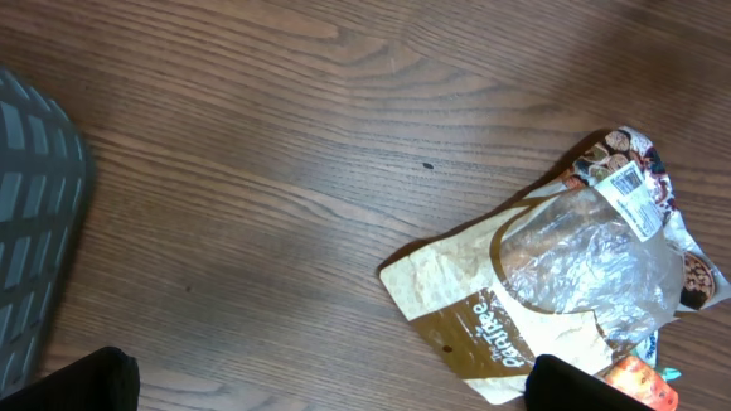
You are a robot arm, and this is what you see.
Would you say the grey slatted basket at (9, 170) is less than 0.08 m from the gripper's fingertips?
No.
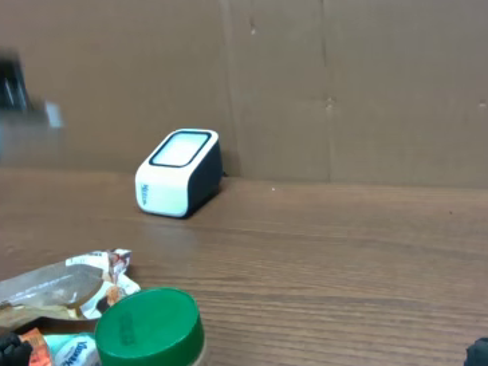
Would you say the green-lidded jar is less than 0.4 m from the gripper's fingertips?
Yes.
